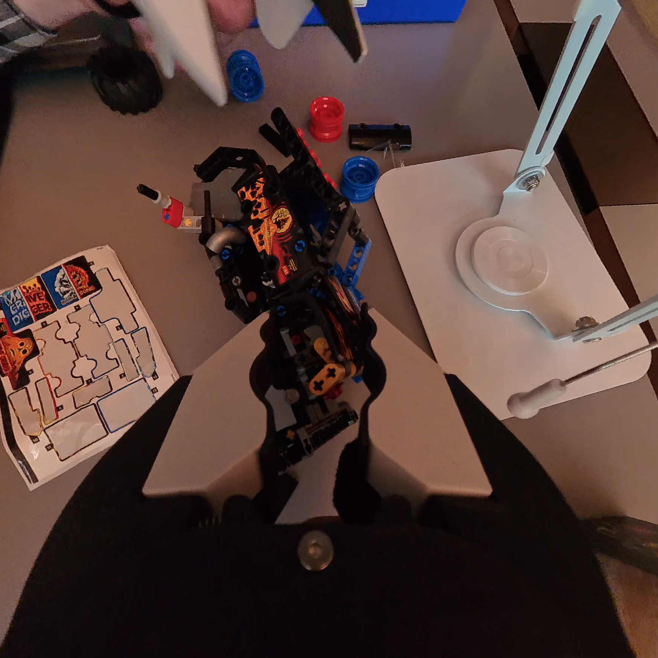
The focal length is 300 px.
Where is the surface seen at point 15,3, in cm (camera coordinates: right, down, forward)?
(-20.2, -20.9, 19.7)

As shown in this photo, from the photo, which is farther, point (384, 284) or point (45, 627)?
point (384, 284)

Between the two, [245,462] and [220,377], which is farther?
[220,377]

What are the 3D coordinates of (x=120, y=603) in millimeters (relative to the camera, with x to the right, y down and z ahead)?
(-30, 39, 41)

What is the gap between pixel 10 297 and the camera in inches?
8.42

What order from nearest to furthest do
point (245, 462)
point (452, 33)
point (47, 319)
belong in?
point (245, 462), point (47, 319), point (452, 33)

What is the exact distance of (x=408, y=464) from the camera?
0.067 metres

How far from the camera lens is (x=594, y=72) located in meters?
0.353

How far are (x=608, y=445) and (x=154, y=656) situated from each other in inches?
11.30

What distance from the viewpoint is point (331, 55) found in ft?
1.077

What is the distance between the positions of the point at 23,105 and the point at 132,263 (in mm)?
198

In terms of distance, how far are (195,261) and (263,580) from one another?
0.768 ft

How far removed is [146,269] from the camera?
23.1cm

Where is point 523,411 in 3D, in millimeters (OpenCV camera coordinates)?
(75, 32, 119)

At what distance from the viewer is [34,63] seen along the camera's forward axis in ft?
0.909

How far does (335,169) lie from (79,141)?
22.6 centimetres

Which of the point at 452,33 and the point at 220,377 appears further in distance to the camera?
the point at 452,33

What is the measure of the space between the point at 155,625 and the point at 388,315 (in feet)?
0.708

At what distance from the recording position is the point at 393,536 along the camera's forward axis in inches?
1.97

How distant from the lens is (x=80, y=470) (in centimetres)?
18.2

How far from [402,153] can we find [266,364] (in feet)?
0.902

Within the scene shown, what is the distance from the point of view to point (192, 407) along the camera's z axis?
7.9 centimetres

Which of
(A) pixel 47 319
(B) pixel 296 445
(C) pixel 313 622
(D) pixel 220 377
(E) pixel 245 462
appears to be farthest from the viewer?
(A) pixel 47 319
